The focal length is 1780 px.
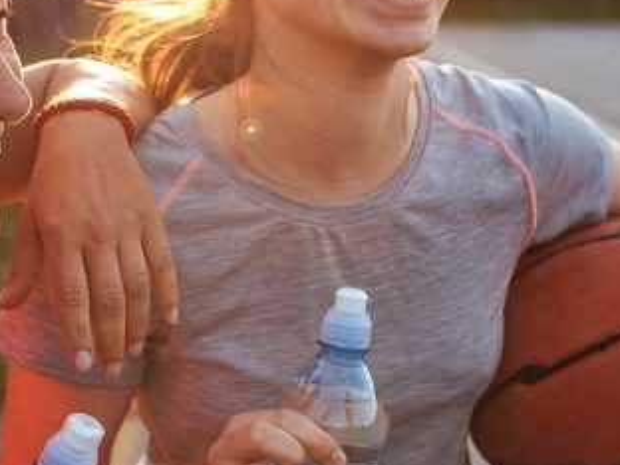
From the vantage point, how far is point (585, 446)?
8.59ft

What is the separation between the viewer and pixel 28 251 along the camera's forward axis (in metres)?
2.34

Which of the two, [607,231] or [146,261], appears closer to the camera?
[146,261]

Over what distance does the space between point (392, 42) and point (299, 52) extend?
14 centimetres

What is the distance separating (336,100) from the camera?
241 cm

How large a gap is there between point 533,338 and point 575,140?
11.7 inches

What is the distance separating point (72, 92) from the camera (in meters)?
2.43

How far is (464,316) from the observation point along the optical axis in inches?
96.4

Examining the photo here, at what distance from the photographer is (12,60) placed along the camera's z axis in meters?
2.21

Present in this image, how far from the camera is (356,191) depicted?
2.42 meters

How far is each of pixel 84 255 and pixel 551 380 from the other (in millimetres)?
755

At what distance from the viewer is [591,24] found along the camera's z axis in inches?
1445

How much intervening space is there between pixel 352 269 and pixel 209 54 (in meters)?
0.44

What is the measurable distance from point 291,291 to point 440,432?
0.30m

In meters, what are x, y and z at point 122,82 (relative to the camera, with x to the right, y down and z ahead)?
(-0.27, -0.21, 2.53)

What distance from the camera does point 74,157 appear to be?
230 cm

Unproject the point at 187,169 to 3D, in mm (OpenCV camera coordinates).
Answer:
(-164, -84, 2382)

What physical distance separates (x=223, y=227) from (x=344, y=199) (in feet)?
0.57

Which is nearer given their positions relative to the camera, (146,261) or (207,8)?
(146,261)

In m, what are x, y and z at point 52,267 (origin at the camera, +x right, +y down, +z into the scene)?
(-0.33, 0.04, 2.27)
